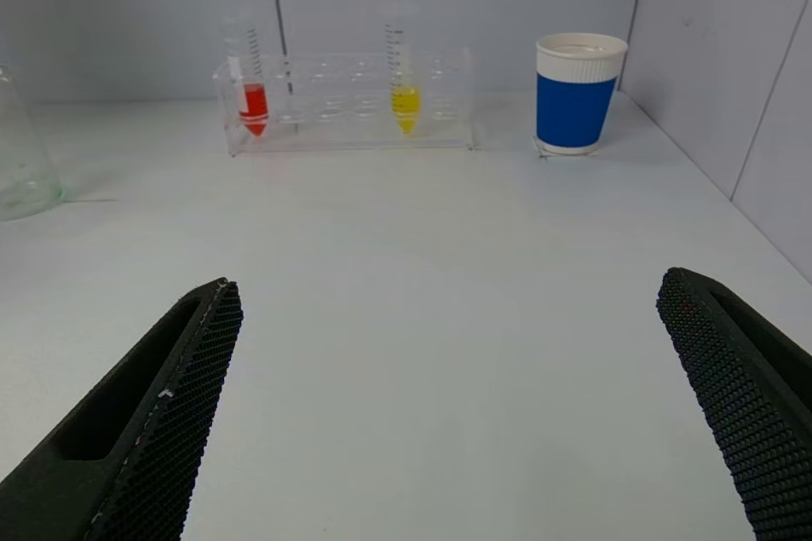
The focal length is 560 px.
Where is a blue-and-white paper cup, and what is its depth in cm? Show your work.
Position in the image: (578, 58)
Endpoints: (537, 94), (612, 94)
Size in the image = 612 - 537 = 75 px
Physical size ≈ 6.2 cm
Distance from the camera = focal length · physical size / size in the image = 560 · 6.2 / 75 = 46.3 cm
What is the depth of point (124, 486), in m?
0.073
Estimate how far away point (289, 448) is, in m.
0.258
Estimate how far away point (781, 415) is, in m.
0.083
